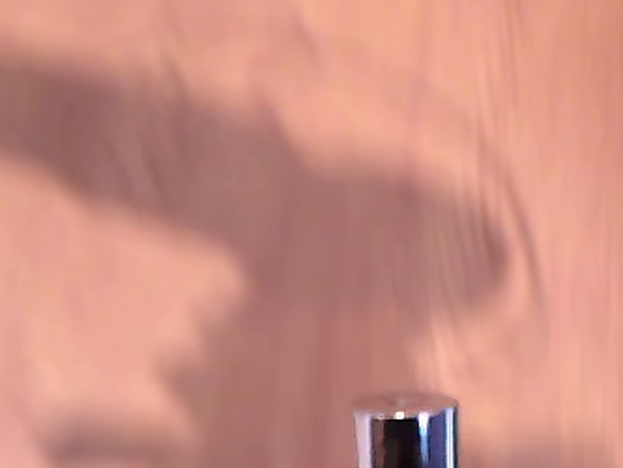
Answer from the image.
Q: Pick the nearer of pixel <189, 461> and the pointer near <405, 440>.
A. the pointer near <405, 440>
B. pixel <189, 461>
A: A
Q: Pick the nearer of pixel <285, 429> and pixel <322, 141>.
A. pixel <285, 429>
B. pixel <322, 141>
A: A
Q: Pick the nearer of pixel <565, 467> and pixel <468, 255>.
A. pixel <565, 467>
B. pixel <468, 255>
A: A
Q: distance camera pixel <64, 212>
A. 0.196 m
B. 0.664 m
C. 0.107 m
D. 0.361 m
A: D
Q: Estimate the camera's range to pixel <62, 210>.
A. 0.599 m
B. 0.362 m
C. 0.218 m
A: B
